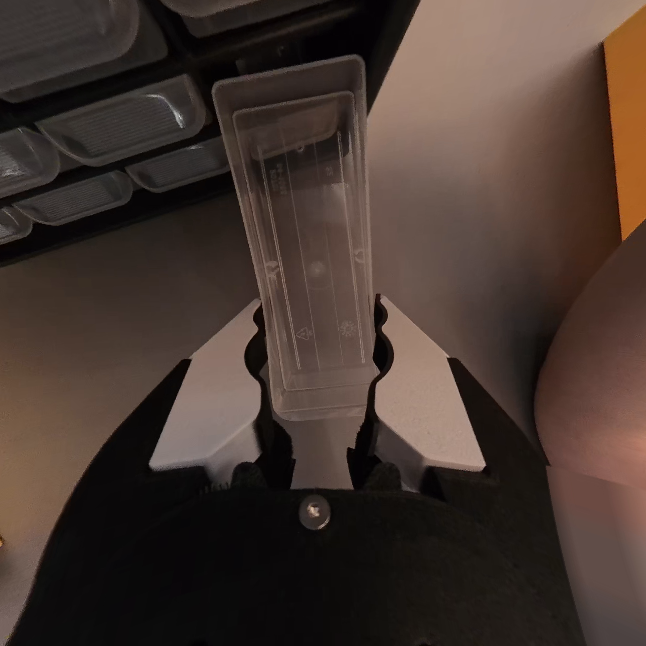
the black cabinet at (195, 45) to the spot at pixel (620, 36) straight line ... 0.274 metres
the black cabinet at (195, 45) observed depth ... 0.085 metres
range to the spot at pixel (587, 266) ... 0.228 metres
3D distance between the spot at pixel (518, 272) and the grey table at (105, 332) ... 0.339 metres
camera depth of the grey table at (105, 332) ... 0.214 metres
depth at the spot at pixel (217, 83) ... 0.095 metres
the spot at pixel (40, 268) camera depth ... 0.201 metres
